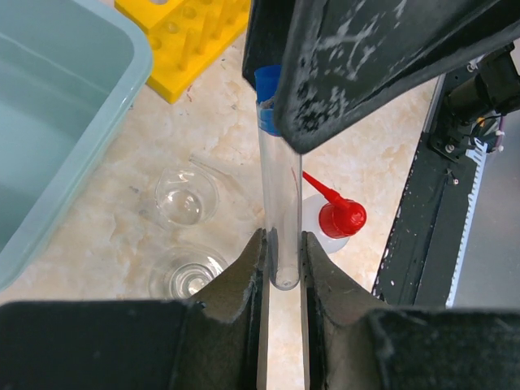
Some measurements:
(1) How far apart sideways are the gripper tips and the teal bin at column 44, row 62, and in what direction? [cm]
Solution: Roughly 23.1 cm to the left for the teal bin at column 44, row 62.
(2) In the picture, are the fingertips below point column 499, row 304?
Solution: No.
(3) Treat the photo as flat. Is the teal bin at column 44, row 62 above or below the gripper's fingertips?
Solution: In the photo, the teal bin at column 44, row 62 is above the gripper's fingertips.
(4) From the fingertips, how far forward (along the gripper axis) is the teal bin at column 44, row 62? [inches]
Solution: The teal bin at column 44, row 62 is 9.0 in ahead.
